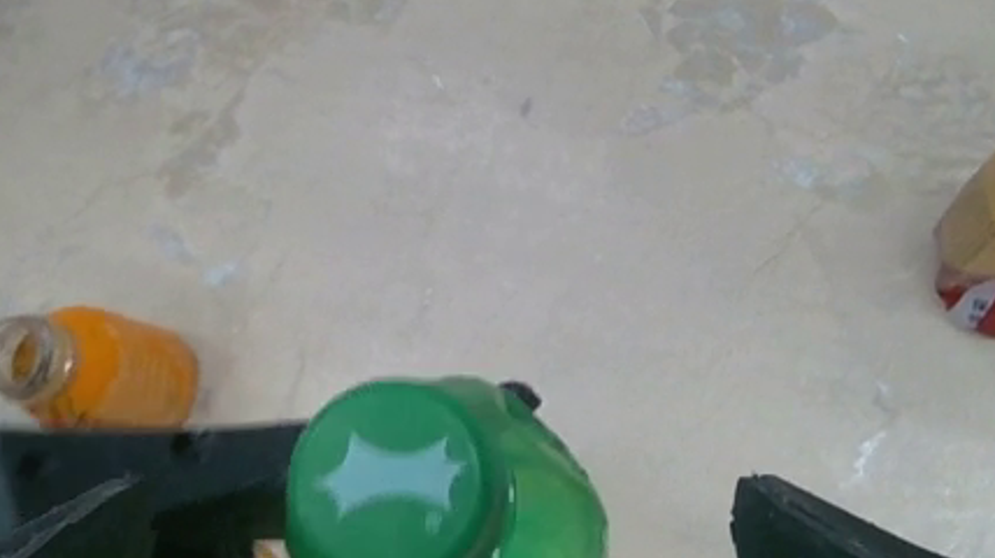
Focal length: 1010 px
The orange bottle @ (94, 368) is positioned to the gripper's left.
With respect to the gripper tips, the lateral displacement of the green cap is 6 mm to the left.
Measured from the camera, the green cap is 133 mm away.
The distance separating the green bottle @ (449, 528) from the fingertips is 15 mm.
